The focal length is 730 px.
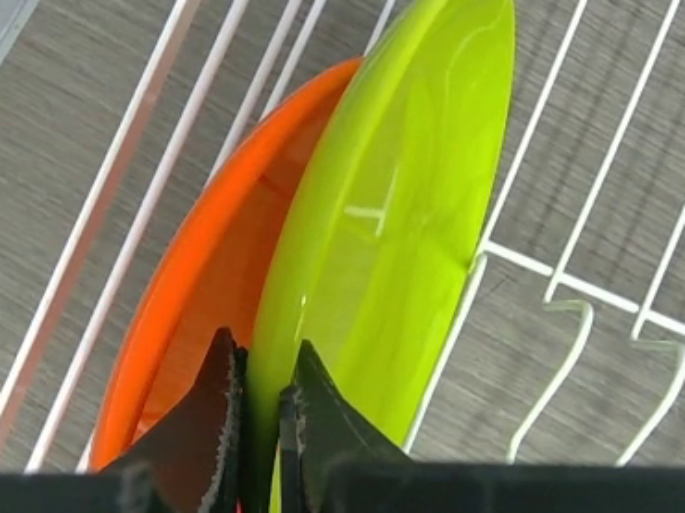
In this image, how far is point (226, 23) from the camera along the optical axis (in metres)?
0.263

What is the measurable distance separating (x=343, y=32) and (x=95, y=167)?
0.339 ft

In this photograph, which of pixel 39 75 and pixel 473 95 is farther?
pixel 39 75

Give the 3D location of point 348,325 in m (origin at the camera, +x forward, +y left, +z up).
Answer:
(0.191, -0.001, -0.018)

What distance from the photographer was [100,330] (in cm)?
25.8

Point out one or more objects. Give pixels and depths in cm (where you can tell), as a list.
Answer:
- green plate [404, 186]: 20.0 cm
- orange plate [200, 287]

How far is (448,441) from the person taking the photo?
0.267 m

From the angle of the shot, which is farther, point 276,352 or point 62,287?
point 62,287

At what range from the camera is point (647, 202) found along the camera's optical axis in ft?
0.896

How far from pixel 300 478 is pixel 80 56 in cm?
22.8

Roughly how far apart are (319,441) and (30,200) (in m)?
0.208

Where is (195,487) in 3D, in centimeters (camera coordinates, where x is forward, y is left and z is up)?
(7.2, 1.5, -2.3)

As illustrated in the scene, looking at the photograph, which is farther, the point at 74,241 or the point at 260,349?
the point at 74,241

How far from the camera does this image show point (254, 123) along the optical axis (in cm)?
26.4

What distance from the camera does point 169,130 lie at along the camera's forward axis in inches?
10.30

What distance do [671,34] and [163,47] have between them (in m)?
0.186

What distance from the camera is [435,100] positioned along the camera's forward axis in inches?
7.61

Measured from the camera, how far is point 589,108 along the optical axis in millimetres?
273
